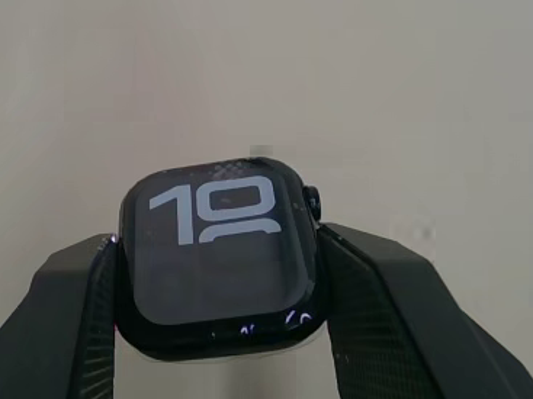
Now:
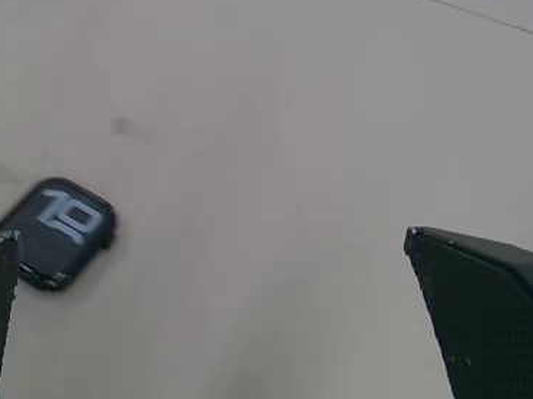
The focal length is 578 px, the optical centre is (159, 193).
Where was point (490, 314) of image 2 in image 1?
on the gripper
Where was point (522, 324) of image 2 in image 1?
on the gripper
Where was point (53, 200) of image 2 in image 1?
moved
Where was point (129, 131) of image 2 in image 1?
hidden
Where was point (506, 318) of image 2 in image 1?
on the gripper
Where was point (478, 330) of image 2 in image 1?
on the gripper
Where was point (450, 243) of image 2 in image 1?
on the gripper
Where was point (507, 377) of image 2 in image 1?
on the gripper
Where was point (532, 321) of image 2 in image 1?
on the gripper
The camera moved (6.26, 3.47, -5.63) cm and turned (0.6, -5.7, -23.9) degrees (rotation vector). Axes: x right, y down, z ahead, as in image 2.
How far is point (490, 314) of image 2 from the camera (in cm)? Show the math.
Same point in image 1: it moves with the camera, so can't triangulate
Depth by eye ≈ 7.8 cm
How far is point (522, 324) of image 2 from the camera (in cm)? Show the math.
Same point in image 1: it moves with the camera, so can't triangulate
Depth by eye ≈ 7.1 cm
